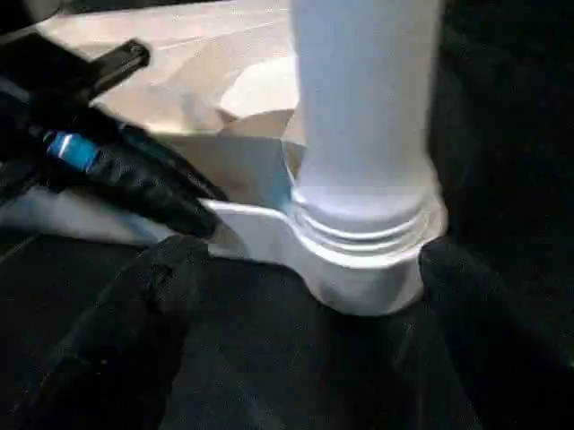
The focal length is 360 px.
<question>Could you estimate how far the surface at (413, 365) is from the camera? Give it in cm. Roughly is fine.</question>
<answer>I'd estimate 16 cm.</answer>
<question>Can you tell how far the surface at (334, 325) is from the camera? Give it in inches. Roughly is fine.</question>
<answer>I'd say 7 in.</answer>
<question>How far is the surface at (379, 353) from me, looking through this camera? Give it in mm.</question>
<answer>Somewhere near 168 mm.</answer>
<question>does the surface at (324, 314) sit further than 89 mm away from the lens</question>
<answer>Yes</answer>
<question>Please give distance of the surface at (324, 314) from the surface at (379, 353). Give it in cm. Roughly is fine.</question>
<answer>My estimate is 3 cm.</answer>
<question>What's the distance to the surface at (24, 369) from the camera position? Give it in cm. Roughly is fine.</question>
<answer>The surface at (24, 369) sits about 19 cm away.</answer>
